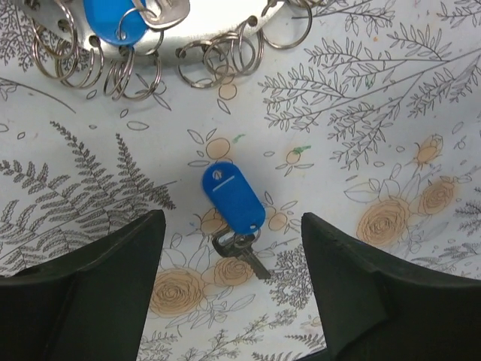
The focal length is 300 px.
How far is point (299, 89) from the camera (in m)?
0.150
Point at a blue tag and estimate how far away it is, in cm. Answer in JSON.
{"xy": [228, 189], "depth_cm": 16.1}
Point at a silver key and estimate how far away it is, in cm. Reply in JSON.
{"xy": [229, 244], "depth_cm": 17.9}
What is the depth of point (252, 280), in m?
0.197
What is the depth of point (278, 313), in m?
0.216
